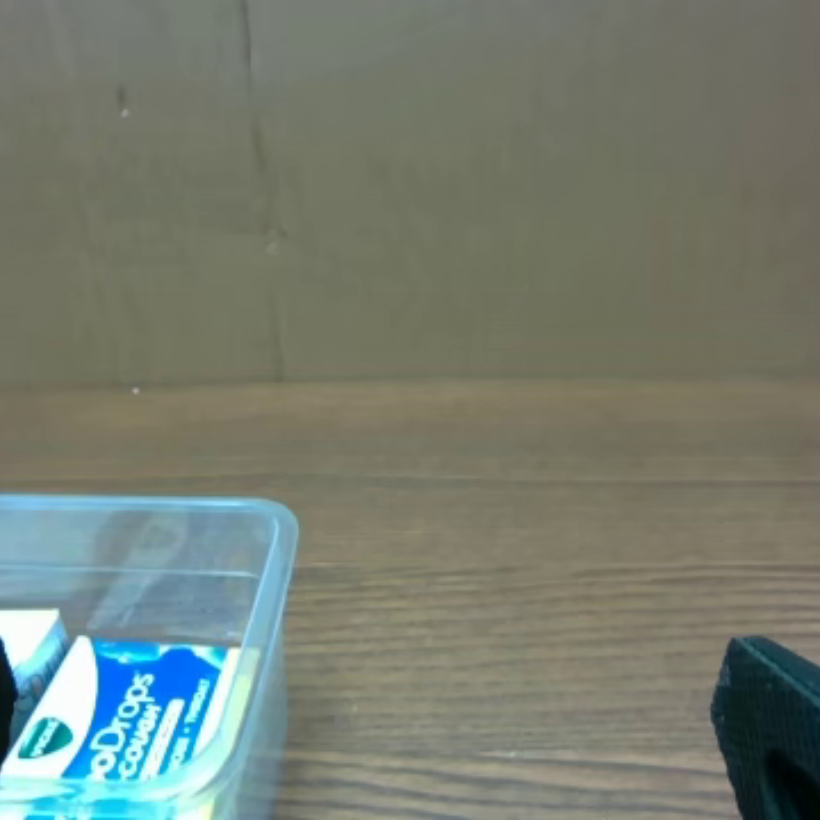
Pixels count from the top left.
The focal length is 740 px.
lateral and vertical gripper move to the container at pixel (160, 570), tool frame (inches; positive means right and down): [-3.2, 4.7]
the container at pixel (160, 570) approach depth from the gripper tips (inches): 7.1
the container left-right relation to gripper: left
